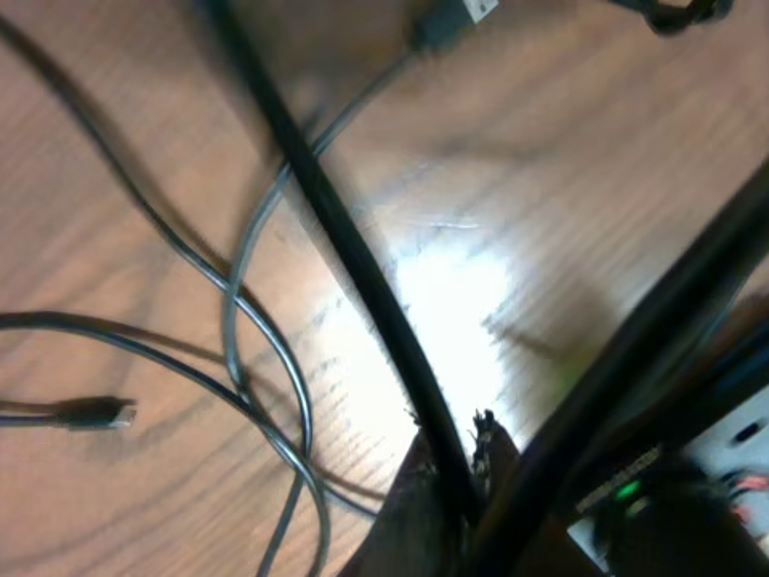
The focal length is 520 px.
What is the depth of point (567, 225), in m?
0.21
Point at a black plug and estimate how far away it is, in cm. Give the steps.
Position in the image: (88, 414)
Edges: (53, 412), (135, 412)
Apparent size = 135 − 53 = 82 px
True size ≈ 3.4 cm
Distance = focal length × true size / apparent size = 520 × 3.4 / 82 = 21.6 cm
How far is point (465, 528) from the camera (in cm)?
6.5
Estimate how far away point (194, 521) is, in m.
0.24
